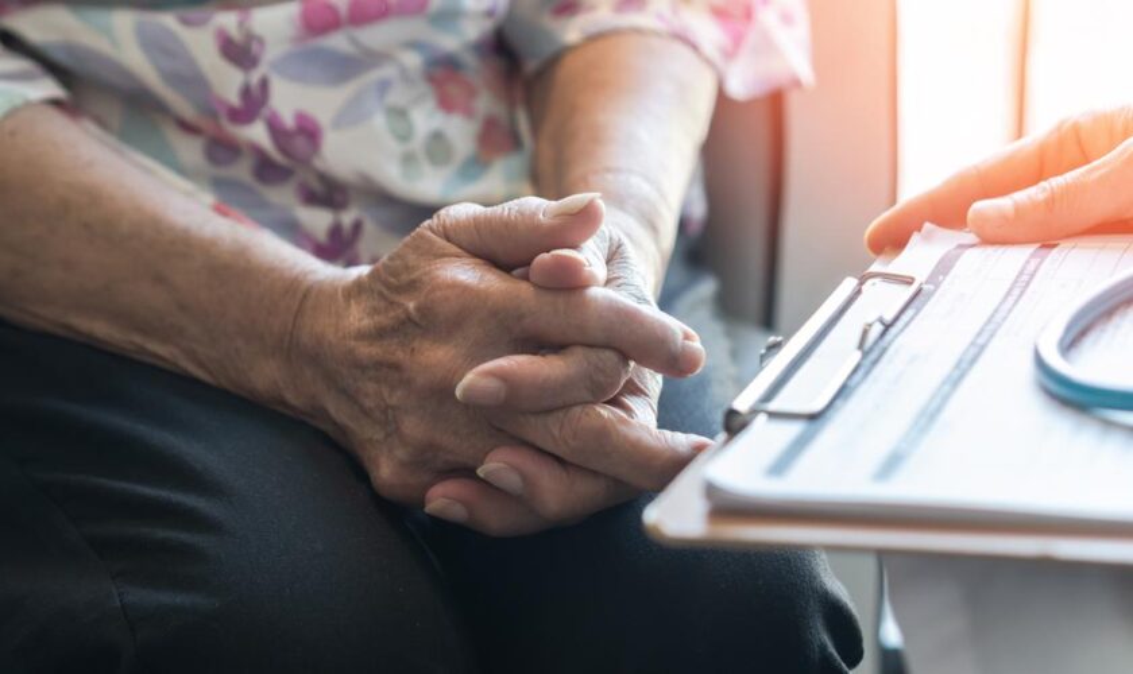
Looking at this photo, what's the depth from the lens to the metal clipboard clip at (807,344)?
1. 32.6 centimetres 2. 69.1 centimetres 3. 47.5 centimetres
2.
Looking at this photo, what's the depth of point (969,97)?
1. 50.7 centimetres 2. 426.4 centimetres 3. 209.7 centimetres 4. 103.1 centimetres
4.
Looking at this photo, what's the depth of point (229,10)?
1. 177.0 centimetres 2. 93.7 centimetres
2.
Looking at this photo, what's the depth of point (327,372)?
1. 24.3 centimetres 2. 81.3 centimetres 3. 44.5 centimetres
2.
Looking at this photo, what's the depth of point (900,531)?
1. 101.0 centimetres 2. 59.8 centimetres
2.
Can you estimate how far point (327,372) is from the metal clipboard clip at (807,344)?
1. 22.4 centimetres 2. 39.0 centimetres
1.
